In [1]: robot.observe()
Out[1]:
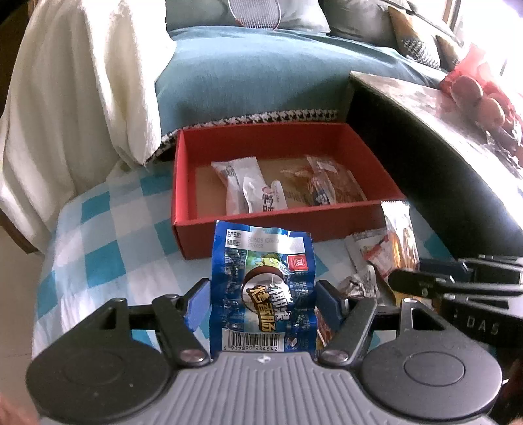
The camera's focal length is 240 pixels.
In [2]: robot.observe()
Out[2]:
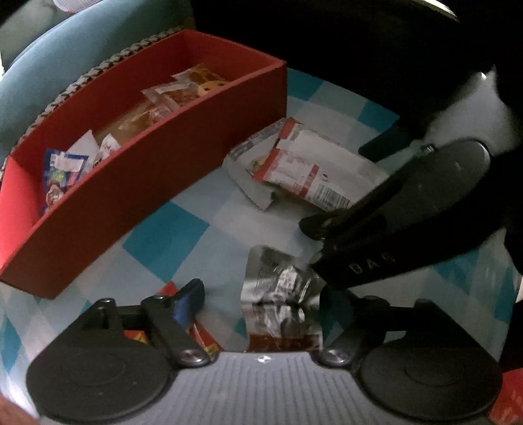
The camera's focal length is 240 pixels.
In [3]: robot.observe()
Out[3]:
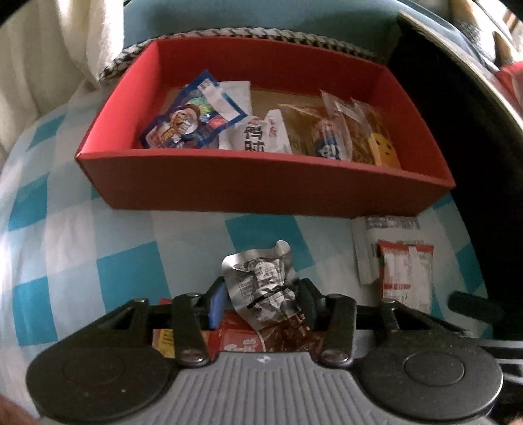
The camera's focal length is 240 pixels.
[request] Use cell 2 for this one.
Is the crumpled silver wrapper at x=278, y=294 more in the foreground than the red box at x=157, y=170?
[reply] Yep.
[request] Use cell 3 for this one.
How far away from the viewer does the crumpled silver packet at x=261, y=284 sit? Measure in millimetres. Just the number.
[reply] 141
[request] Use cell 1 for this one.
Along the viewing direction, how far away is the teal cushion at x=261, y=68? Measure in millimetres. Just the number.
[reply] 328
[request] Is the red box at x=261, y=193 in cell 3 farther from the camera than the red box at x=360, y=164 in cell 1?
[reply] Nope.
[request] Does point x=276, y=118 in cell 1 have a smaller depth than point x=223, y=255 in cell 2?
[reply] Nope.
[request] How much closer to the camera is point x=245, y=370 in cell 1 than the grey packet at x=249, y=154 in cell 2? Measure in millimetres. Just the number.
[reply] 129
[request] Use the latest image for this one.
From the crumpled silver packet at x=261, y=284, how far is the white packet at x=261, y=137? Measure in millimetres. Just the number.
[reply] 117
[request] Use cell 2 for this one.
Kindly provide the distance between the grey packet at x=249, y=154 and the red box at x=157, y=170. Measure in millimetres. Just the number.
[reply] 71
